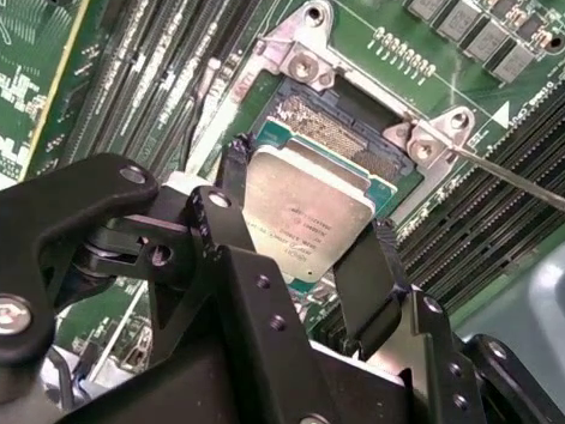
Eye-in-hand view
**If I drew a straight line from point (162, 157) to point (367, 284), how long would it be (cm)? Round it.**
roughly 8 cm

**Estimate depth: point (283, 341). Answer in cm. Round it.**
roughly 7 cm

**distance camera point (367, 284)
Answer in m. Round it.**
roughly 0.14 m

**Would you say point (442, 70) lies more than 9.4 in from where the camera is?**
nope

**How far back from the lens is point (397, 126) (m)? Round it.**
roughly 0.15 m

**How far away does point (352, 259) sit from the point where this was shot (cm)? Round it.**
roughly 15 cm

